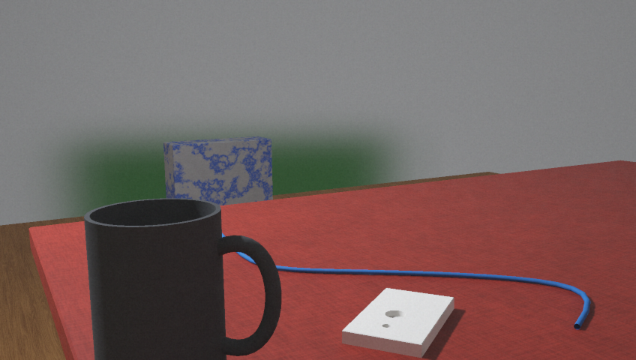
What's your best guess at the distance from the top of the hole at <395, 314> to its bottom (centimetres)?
0.5 centimetres

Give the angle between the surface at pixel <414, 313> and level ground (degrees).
0°

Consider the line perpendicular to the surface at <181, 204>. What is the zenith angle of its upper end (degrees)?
90°

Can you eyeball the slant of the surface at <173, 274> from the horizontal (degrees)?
90°

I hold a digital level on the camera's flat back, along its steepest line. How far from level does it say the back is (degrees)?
80°

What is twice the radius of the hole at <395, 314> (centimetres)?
1.6 centimetres

